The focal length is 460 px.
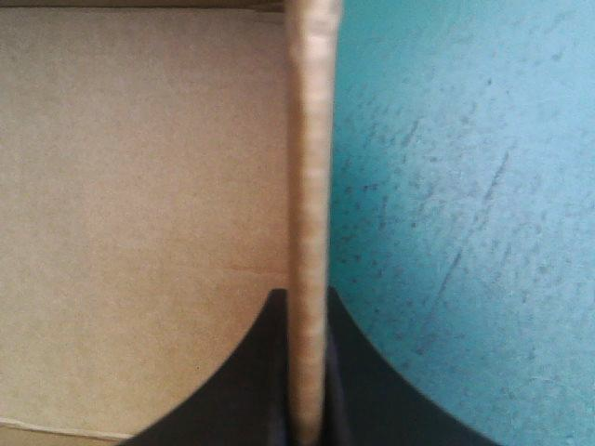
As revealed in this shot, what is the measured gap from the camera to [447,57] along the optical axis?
0.244 meters

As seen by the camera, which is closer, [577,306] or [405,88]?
[577,306]

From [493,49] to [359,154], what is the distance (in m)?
0.086

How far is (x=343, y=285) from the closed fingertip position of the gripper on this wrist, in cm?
12.2

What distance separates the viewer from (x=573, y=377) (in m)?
0.207

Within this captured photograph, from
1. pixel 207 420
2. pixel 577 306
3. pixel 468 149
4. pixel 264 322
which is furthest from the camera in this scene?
pixel 468 149

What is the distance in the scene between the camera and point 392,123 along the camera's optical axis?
24.7cm

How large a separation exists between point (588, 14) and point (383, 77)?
0.102 m

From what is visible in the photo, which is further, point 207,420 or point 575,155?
point 575,155

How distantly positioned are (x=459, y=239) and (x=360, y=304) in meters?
0.060

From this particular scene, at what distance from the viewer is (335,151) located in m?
0.254

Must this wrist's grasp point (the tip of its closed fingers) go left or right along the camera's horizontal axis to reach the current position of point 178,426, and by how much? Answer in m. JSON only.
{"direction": "left", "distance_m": 0.017}

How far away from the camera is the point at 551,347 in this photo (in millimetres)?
212

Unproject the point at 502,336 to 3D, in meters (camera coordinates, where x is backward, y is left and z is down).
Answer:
(-0.218, -0.097, 0.064)

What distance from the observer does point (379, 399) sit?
7.1 cm

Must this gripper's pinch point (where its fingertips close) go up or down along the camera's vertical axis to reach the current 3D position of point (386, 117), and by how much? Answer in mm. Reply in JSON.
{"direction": "up", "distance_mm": 78}

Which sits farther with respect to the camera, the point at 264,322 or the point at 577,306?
the point at 577,306

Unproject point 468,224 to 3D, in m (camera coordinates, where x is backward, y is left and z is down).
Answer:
(-0.229, -0.085, 0.011)

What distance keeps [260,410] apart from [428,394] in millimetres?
181

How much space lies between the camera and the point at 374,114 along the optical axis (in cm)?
25.1

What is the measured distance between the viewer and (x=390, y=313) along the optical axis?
0.233m

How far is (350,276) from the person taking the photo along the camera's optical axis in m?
0.241

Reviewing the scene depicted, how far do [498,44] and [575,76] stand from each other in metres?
0.040

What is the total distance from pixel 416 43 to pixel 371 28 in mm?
27

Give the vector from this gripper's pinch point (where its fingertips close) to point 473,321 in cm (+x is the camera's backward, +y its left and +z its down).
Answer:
(-10.0, -8.4, 2.5)

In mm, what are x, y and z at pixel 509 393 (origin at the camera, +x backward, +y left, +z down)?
(-214, -98, 89)

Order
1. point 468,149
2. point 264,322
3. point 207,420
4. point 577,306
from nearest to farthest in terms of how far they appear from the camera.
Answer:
point 207,420
point 264,322
point 577,306
point 468,149
